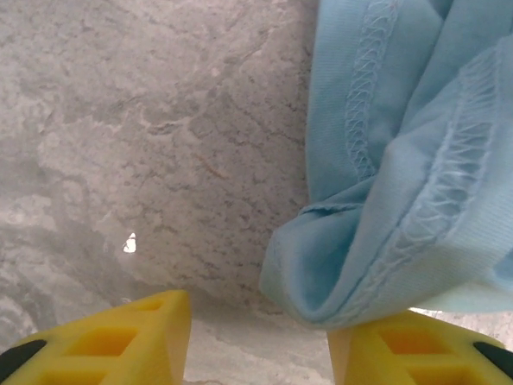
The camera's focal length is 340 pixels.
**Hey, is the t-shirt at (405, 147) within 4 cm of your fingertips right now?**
no

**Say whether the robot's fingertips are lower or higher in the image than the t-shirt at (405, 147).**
lower

